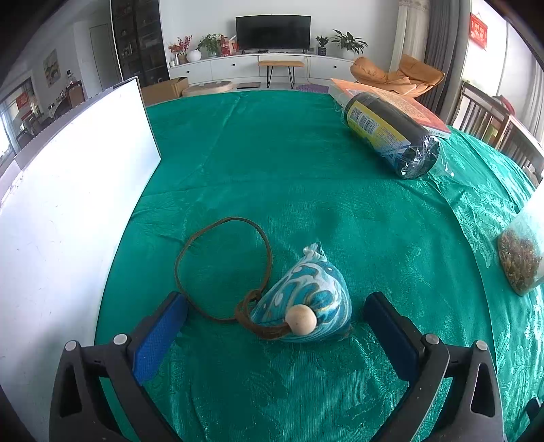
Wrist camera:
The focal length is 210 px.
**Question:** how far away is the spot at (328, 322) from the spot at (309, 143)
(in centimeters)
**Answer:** They're about 18.5 cm apart.

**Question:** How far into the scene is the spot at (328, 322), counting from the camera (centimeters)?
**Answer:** The camera is 8.4 cm from the spot at (328, 322).

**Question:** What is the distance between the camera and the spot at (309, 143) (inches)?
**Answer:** 8.2 in.

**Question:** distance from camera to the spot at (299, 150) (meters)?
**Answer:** About 0.200 m.

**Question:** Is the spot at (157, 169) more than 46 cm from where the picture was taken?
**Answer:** no

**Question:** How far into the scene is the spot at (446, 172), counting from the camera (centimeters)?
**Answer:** It's about 19.9 cm away.

